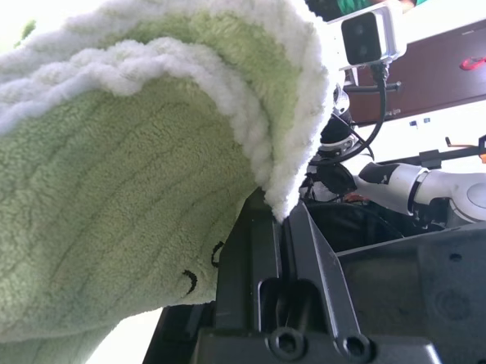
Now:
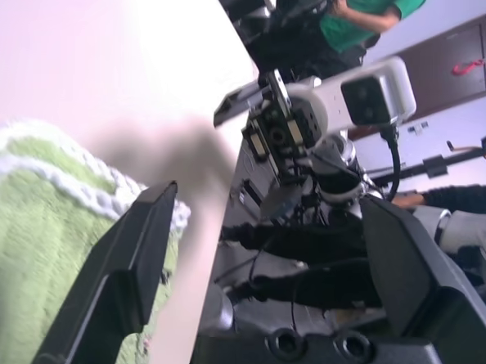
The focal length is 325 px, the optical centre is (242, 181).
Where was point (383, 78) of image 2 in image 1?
[379, 17]
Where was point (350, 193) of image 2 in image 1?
[340, 143]
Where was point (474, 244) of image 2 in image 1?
[445, 196]
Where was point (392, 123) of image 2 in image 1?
[382, 60]
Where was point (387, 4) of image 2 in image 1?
out of view
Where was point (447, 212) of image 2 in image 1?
[426, 169]
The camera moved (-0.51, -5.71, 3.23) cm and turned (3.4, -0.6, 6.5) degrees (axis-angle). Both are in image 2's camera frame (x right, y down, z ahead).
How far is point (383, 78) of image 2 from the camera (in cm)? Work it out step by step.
In image 1: (379, 17)
Lens distortion: small
Corrected for the turn = (379, 17) rotated by (-3.4, 0.6, -6.5) degrees = (361, 26)
Disparity in y = 26 − 78 = -52 px
Pixels from centre = 26 − 181 = -155 px
Depth = (focal length × move down − pixels from centre × move ahead) ÷ disparity = (325 × (-5.71) − (-155) × 3.23) ÷ (-52) = (-1855.75 − (-500.65)) ÷ (-52) = -1355.1 ÷ (-52) = 26.1 cm
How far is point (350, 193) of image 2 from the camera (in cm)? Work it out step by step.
In image 1: (340, 143)
Lens distortion: small
Corrected for the turn = (340, 143) rotated by (-3.4, 0.6, -6.5) degrees = (339, 151)
Disparity in y = 151 − 193 = -42 px
Pixels from centre = 151 − 181 = -30 px
Depth = (focal length × move down − pixels from centre × move ahead) ÷ disparity = (325 × (-5.71) − (-30) × 3.23) ÷ (-42) = (-1855.75 − (-96.9)) ÷ (-42) = -1758.85 ÷ (-42) = 41.9 cm
